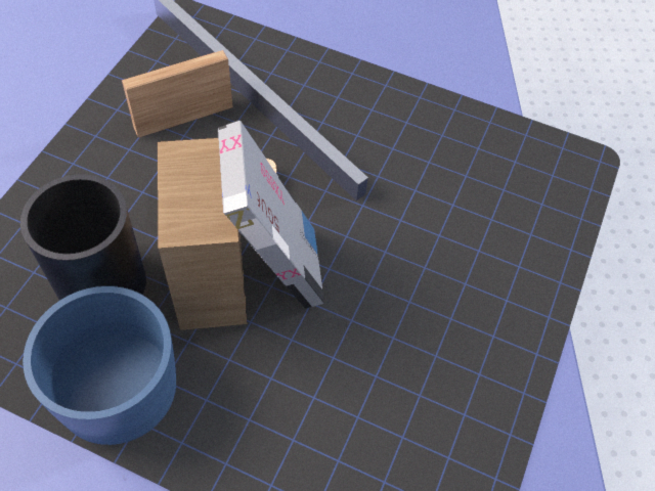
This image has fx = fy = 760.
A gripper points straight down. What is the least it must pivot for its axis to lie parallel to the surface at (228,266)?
approximately 0 deg
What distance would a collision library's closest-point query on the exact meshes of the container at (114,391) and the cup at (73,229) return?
approximately 0.5 cm
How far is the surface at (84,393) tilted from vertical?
approximately 90 deg
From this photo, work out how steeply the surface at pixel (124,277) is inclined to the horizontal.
approximately 89 deg
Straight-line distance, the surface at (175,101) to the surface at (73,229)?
approximately 12.7 cm
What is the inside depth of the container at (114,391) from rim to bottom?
approximately 4.7 cm
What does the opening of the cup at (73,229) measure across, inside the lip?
approximately 5.1 cm
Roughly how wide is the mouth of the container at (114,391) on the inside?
approximately 7.0 cm
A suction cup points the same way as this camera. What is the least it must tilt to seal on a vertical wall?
approximately 57 deg
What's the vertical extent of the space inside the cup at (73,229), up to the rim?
approximately 7.2 cm
